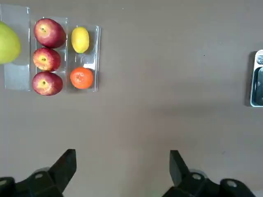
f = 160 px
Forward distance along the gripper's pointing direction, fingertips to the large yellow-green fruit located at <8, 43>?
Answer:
Roughly 25.0 cm.
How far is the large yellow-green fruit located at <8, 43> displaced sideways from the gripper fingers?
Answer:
Looks like 30.0 cm to the left.
